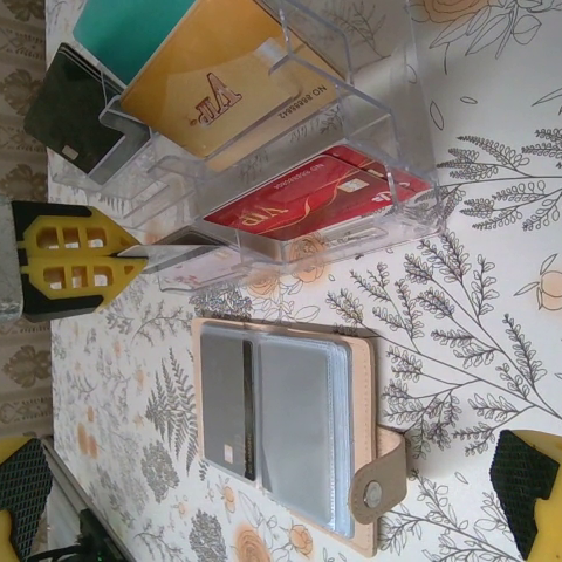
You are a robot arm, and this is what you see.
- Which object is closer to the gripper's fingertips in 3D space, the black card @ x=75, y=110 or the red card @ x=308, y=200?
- the red card
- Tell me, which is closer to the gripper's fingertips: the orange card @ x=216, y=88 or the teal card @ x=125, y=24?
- the orange card
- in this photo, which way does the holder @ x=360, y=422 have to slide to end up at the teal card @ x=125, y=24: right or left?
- left
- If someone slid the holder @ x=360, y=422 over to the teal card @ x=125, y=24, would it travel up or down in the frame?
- up
